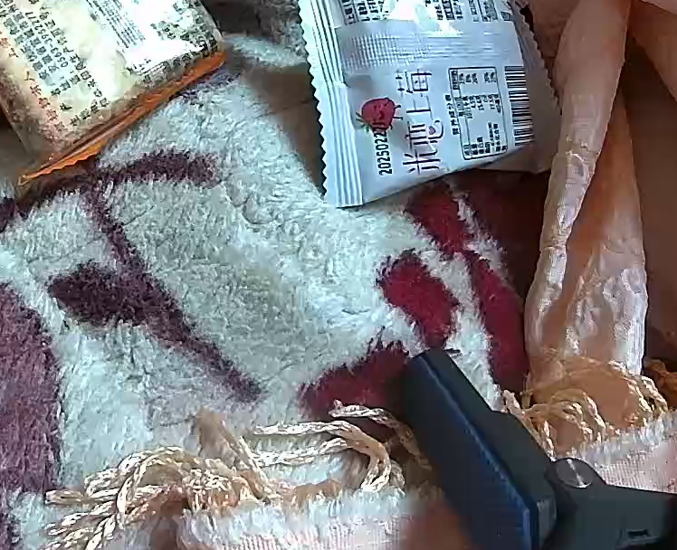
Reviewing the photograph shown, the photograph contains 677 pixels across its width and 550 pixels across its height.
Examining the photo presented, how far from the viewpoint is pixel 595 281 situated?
0.129 meters

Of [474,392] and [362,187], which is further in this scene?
[362,187]

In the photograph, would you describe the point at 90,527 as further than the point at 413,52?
No

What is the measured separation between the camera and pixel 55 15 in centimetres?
10.4

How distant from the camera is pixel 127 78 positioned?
0.112 meters

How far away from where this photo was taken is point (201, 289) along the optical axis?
11.5cm

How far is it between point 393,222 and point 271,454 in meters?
0.064

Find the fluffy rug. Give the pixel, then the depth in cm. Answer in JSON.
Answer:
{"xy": [196, 261], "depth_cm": 11.6}

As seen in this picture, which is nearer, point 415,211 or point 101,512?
point 101,512

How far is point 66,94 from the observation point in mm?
105

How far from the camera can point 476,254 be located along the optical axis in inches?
5.71

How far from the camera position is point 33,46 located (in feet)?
0.334

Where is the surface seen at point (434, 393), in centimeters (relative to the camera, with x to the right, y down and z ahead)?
(1.9, 2.2, 10.4)

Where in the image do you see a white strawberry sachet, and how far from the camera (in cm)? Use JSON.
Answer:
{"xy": [423, 90], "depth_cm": 13.3}

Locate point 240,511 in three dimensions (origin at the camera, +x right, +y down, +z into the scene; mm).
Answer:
(-15, 43, 94)

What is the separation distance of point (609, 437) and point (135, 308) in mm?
107

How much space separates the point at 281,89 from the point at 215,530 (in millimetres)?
108

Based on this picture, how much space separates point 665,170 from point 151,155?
0.141 m

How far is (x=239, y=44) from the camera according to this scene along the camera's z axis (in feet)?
0.491
